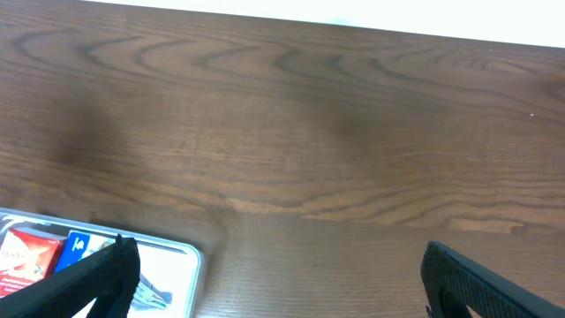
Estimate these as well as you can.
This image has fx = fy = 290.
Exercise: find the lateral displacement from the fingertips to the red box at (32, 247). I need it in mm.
It's 306 mm left.
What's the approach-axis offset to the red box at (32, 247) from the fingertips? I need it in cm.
Looks like 19.7 cm.
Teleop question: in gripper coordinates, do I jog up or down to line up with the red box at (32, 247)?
Move the gripper down.
